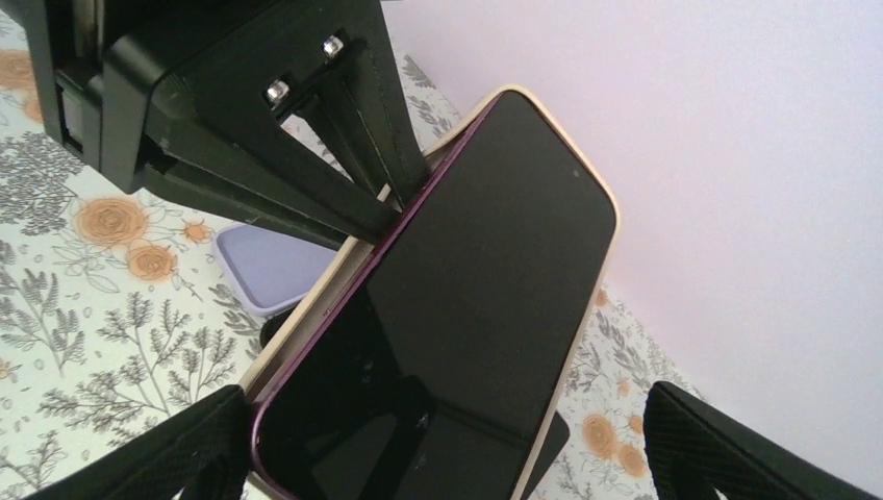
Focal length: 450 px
- Determine if the end effector, advanced 500mm along its pointing direction, would still be short of the lilac case at (274, 265).
- No
- Please say if the purple phone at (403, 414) is on the left or right of the tool.
- Going by the photo, left.
- Suppose you drive the end effector forward by 26mm. Would you still come up short of the beige case at (302, 323)?
- No
